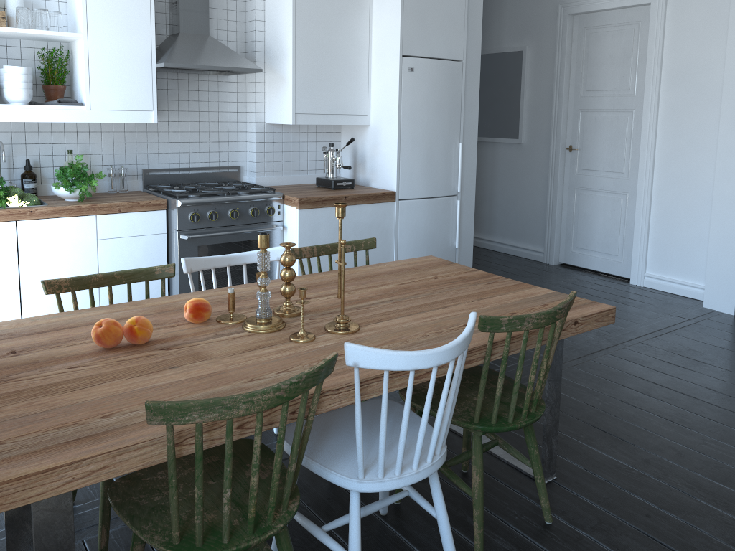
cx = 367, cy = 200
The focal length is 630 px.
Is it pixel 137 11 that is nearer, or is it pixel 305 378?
pixel 305 378

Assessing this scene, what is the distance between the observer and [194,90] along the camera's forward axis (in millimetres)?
4337

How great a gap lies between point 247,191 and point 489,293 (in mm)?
1999

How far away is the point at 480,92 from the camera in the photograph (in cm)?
672

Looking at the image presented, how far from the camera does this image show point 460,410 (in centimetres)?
208

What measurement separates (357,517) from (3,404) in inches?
36.9

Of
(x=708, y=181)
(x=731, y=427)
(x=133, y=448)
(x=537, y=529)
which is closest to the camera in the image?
(x=133, y=448)

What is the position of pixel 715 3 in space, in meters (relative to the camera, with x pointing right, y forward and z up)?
(2.62, 4.77, 1.49)

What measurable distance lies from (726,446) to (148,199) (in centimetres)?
324

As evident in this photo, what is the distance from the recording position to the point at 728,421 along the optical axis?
298cm

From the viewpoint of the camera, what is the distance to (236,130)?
4.55m

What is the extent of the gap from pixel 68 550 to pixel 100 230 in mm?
2430

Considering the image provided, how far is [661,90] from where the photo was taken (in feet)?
16.9

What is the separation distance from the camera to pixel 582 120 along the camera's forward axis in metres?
5.83

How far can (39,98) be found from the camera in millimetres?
3782

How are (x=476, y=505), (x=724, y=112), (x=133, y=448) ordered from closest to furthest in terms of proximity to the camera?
1. (x=133, y=448)
2. (x=476, y=505)
3. (x=724, y=112)

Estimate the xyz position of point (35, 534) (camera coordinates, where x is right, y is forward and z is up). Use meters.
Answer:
(-0.71, 1.35, -0.72)

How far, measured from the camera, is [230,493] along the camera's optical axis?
138 cm

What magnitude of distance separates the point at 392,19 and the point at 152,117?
5.64 ft

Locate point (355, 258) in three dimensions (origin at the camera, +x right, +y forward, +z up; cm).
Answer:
(-6, 296, -27)

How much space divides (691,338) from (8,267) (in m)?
4.10

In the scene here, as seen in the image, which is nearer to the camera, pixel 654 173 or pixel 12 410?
pixel 12 410

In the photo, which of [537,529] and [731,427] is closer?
[537,529]
